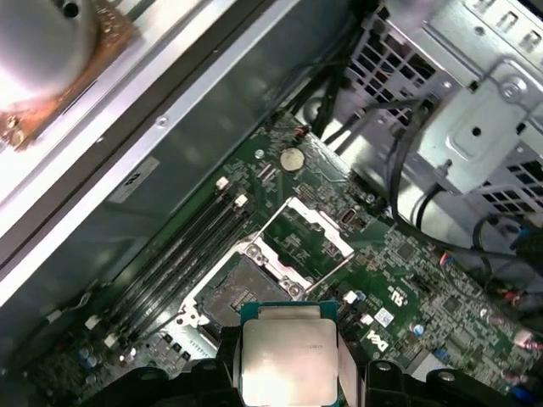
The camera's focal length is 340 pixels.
### Give me the depth of the cpu cover located at <323, 225>. Tell me briefly.
The camera is 11.1 in from the cpu cover located at <323, 225>.

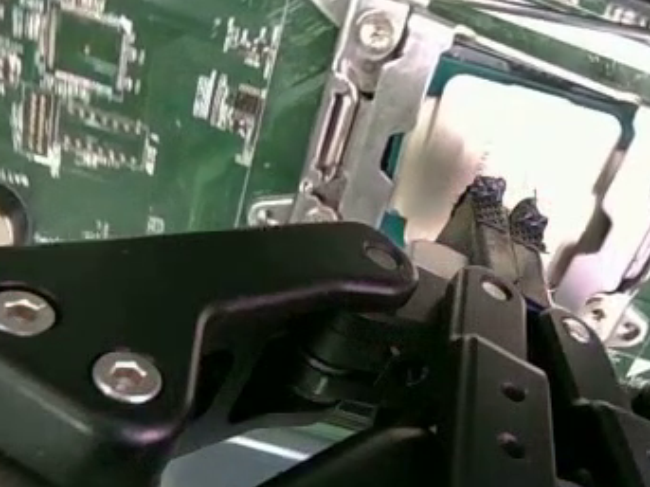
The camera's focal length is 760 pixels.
### Give me the depth of the cpu cover located at <357, 103>. Tell me briefly.
The camera is 6.3 in from the cpu cover located at <357, 103>.

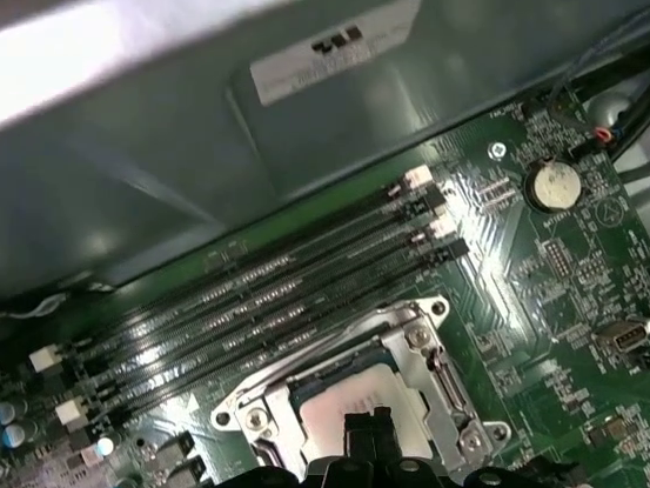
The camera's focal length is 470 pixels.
### Give me the depth of the cpu cover located at <434, 387>. Tell me briefly.
The camera is 6.9 in from the cpu cover located at <434, 387>.

